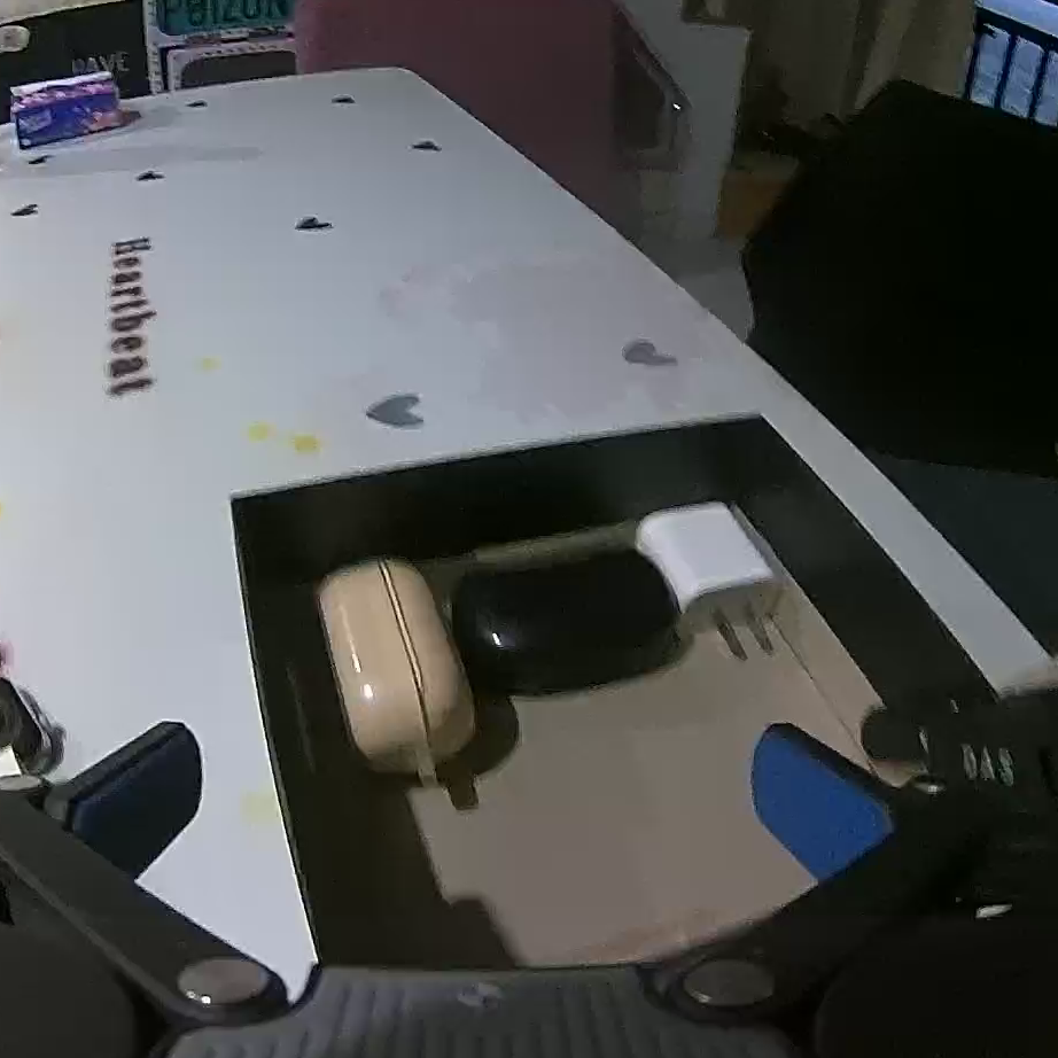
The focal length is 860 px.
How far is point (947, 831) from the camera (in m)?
0.080
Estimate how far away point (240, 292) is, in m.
0.509
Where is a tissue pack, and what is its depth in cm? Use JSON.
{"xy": [67, 109], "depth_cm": 75.4}
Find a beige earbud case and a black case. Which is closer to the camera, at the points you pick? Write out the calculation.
Beige earbud case: at (394, 666), depth ≈ 24.7 cm
Black case: at (563, 637), depth ≈ 28.2 cm
Comparison: 24.7 < 28.2
Closer: beige earbud case
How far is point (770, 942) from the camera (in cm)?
6.4
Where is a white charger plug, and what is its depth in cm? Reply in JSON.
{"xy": [707, 557], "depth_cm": 31.0}
